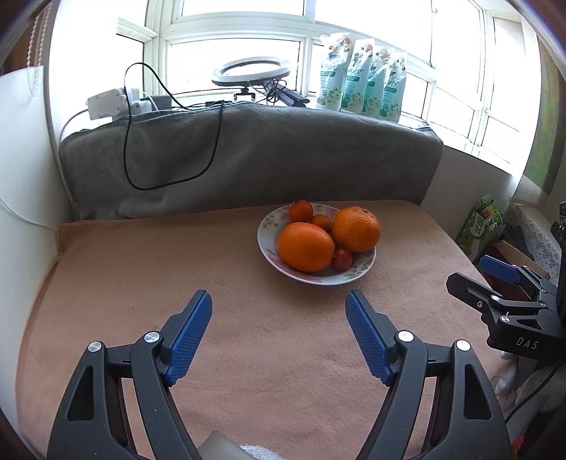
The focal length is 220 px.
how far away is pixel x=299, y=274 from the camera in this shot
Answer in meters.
0.272
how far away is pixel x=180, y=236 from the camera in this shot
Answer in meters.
0.340
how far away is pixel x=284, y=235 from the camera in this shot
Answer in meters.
0.284
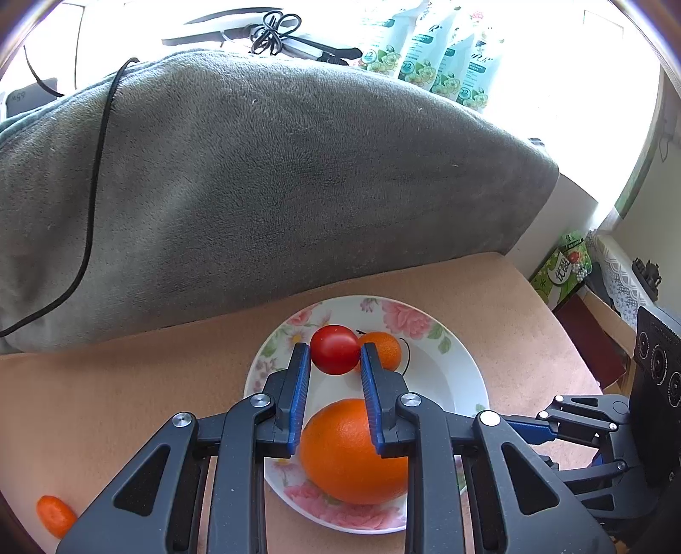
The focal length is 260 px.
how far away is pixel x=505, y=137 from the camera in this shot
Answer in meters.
0.185
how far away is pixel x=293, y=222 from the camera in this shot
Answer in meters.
0.150
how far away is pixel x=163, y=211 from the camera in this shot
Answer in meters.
0.109
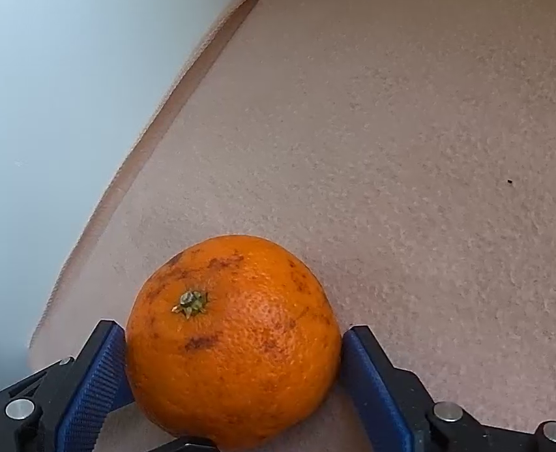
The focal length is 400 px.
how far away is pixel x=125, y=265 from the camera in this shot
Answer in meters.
0.228
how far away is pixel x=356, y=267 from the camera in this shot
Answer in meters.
0.139
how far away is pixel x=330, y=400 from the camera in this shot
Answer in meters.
0.123
